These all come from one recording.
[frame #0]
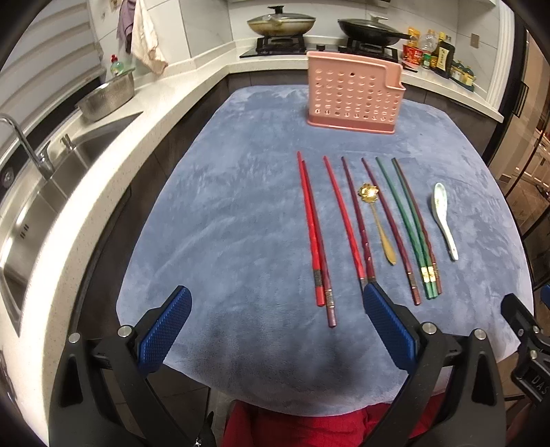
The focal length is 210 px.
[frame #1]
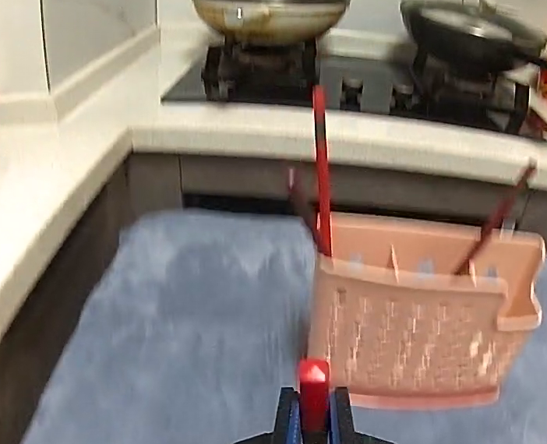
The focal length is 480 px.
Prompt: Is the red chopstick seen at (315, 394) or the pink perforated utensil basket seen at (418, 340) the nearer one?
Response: the red chopstick

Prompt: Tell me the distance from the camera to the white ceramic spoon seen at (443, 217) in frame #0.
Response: about 23.5 centimetres

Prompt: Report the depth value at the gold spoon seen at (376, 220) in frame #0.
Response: about 25.0 centimetres

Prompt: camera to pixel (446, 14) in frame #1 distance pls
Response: about 89.8 centimetres

